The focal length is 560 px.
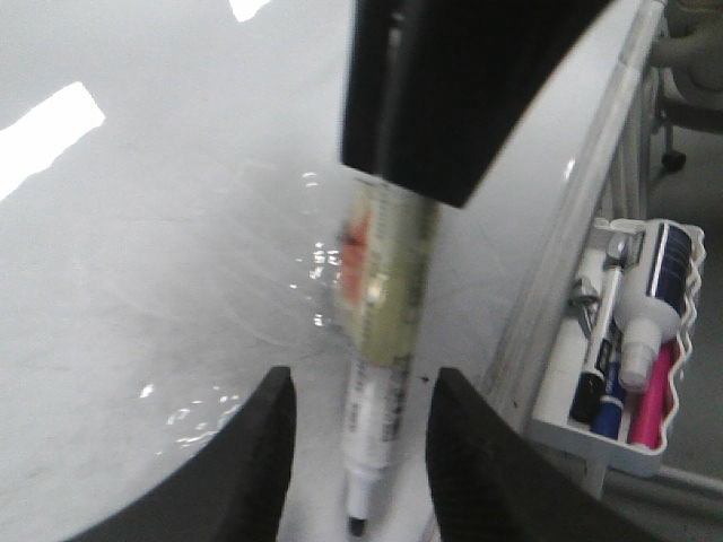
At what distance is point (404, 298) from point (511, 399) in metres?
0.101

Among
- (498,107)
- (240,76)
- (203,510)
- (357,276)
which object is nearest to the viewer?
(203,510)

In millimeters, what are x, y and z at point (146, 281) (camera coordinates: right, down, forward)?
(-66, 10, 172)

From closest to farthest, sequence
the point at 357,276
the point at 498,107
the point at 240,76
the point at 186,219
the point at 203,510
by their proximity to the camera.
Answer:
the point at 203,510 < the point at 498,107 < the point at 357,276 < the point at 186,219 < the point at 240,76

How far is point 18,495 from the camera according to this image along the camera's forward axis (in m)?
0.135

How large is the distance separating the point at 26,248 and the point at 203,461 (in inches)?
4.57

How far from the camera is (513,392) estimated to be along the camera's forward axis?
0.213 m

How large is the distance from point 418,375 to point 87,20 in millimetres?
178

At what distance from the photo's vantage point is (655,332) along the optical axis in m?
0.373

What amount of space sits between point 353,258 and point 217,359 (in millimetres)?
58

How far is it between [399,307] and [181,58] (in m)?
0.146

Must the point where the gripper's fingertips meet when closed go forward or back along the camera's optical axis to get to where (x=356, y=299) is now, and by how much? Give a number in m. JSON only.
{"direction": "forward", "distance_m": 0.028}

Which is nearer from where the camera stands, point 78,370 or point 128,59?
point 78,370

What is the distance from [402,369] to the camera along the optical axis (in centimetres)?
14.2

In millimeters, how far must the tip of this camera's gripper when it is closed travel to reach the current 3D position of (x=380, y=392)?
28

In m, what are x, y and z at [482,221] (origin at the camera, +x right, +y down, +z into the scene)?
(0.055, -0.012, 0.254)

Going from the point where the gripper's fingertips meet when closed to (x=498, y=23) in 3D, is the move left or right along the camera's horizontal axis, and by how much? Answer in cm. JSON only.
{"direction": "right", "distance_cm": 2.5}

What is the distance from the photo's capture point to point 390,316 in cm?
13.5

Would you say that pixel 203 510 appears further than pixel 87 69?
No

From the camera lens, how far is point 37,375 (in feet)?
0.485

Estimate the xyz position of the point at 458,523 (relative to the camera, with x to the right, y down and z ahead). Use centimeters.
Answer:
(1.6, 4.7, 9.6)

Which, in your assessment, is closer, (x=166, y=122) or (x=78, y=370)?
(x=78, y=370)

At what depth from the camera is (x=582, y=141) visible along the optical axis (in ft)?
1.074

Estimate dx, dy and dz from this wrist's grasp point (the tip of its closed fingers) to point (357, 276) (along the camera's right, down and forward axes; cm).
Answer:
(-0.1, -2.6, 2.7)

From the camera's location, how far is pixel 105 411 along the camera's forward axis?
0.496ft

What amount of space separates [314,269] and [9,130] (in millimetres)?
106

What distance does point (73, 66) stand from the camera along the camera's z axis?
19.6cm
